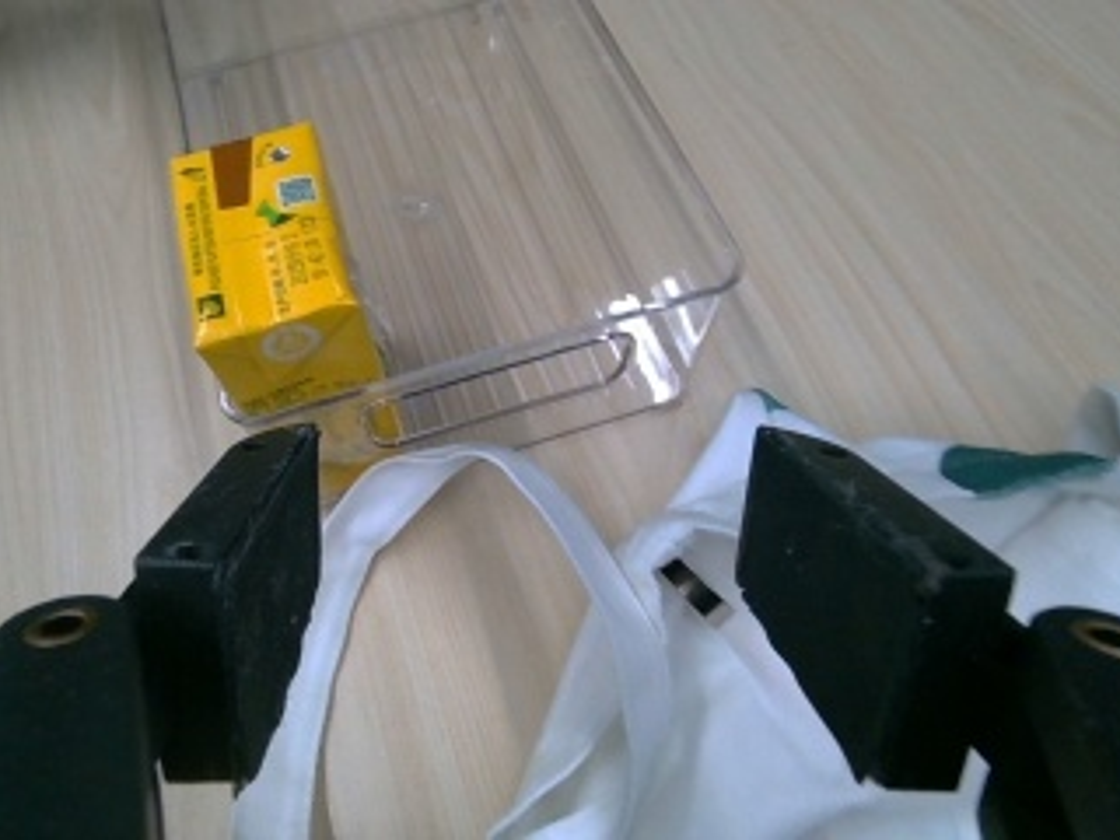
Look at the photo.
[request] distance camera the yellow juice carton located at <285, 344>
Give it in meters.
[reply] I'd estimate 0.187 m.
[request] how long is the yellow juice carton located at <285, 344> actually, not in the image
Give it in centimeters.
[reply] around 7.1 cm
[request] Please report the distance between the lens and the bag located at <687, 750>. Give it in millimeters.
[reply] Close to 209 mm.
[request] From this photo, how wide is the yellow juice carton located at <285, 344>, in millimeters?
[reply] Maybe 37 mm.
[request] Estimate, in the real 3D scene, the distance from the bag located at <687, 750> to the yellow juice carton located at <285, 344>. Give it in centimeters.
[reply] ~15.4 cm
